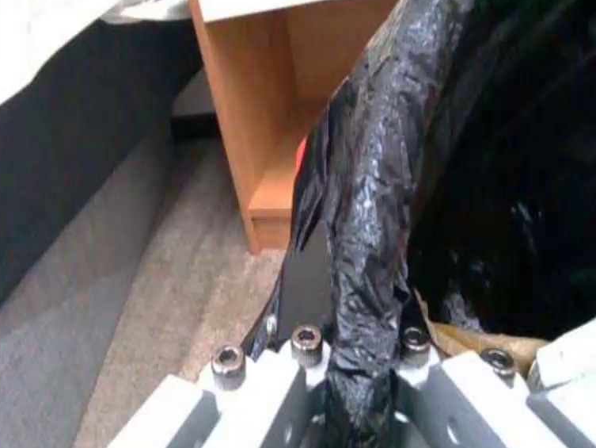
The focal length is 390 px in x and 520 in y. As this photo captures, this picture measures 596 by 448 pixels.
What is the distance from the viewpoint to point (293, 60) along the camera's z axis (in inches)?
29.79

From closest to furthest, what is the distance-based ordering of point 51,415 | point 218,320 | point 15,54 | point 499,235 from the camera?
point 499,235 < point 15,54 < point 51,415 < point 218,320

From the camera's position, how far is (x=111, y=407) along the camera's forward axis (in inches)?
18.64

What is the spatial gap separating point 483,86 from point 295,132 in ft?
1.778

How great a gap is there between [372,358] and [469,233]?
0.154 metres

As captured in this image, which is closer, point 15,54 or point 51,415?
point 15,54

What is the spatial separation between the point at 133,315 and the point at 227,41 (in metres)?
0.323

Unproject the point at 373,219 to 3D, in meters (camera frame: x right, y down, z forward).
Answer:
(0.018, -0.001, 0.091)

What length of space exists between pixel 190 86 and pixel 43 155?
0.548 m

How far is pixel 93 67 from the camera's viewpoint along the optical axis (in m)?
0.404

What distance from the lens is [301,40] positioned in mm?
740

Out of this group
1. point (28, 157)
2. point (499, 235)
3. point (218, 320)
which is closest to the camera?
point (499, 235)

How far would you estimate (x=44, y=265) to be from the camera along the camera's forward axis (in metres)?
0.413

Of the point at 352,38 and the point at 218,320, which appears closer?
the point at 218,320

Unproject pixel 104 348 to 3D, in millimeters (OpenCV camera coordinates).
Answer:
(-259, 126, 518)

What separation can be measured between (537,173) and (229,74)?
1.309 ft

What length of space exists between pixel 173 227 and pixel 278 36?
1.029ft

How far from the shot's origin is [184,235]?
2.226 ft

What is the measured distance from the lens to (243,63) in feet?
1.792

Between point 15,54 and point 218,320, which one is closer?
point 15,54

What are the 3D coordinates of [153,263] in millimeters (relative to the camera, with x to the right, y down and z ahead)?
(-240, 50, 644)

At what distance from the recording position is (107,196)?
1.828 ft

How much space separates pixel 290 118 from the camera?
0.727 m
